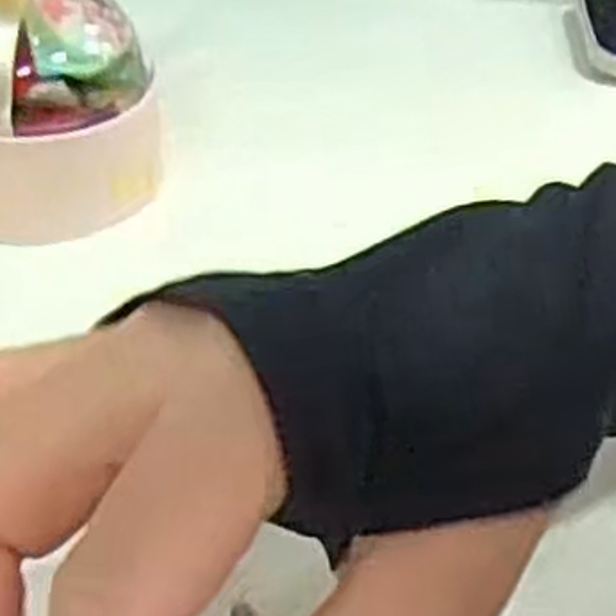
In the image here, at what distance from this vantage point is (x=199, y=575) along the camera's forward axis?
16.6cm

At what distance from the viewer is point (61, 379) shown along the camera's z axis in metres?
0.187

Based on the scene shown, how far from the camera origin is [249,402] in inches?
6.67

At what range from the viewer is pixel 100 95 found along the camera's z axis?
41.1 cm

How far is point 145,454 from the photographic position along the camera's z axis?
0.174 m

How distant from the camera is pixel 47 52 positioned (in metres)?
0.391

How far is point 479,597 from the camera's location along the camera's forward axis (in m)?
0.183

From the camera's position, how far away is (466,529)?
183mm

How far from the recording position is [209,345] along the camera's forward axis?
6.82 inches
